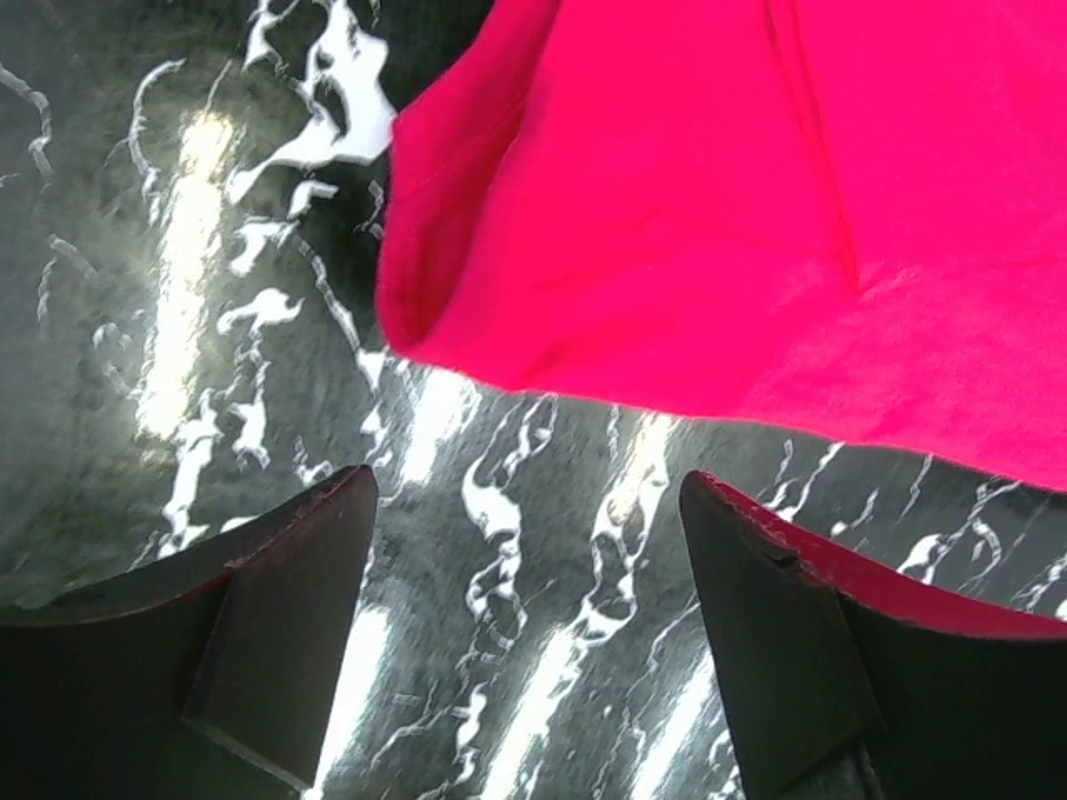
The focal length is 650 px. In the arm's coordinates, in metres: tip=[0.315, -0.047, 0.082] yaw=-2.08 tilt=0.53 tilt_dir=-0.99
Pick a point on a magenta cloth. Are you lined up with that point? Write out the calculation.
Magenta cloth: at (779, 212)
Going straight down, the gripper lands at: (472, 381)
Offset right in the image ~ 0.101 m
Offset up in the image ~ 0.054 m
Image right, in the arm's axes = (cos(yaw), sin(yaw)) = (cos(-2.08), sin(-2.08)) = (-0.487, -0.873)
Image up, in the arm's axes = (-sin(yaw), cos(yaw)) = (0.873, -0.487)
Move = offset right * image right + offset up * image up = 0.101 * (-0.487, -0.873) + 0.054 * (0.873, -0.487) = (-0.002, -0.114) m
Target = tip + move = (0.315, -0.047) + (-0.002, -0.114) = (0.313, -0.161) m
Length of the move = sqrt((-0.002)**2 + (-0.114)**2) = 0.114 m
Lined up (within 0.02 m)? 0.114 >= 0.02, so no
